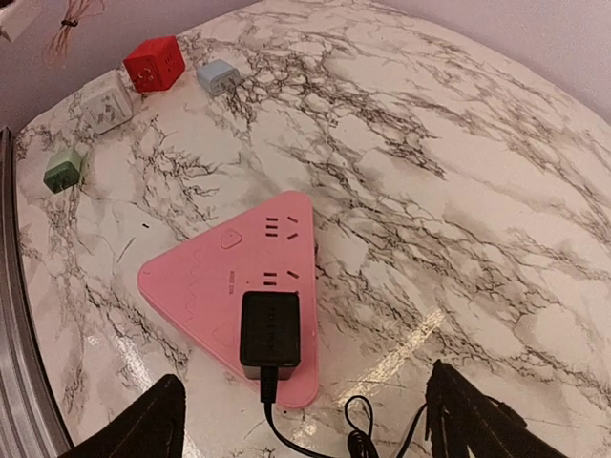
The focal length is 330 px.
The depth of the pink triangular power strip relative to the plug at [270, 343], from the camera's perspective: farther.
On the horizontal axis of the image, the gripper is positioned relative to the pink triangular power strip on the right.
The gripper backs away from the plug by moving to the right.
